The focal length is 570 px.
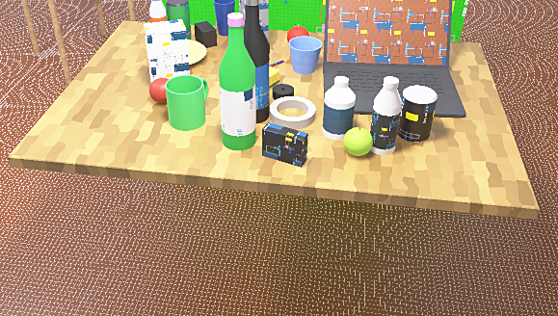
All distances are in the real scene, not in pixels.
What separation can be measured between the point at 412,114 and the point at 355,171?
0.604ft

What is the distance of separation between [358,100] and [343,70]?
15.2 cm

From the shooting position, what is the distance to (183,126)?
1.304m

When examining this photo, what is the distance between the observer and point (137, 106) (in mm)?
1392

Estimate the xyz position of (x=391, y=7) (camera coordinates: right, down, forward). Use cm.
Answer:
(30.2, -40.4, 152.3)

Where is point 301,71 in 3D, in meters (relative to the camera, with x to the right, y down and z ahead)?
(0.059, -0.231, 1.524)

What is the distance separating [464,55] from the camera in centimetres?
162.9

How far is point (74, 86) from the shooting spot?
1465 mm

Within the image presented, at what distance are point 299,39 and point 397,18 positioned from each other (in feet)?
0.878

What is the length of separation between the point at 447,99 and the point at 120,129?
791 mm

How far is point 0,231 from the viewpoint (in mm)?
1907

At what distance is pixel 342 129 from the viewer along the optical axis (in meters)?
1.276

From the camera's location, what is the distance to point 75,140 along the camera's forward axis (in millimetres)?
1276

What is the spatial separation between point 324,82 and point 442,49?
340mm

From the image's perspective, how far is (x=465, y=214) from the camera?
201.8 cm

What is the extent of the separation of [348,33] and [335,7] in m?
0.078

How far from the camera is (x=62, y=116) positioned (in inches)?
53.27

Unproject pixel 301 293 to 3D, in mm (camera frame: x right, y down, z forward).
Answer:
(66, 404, 1731)
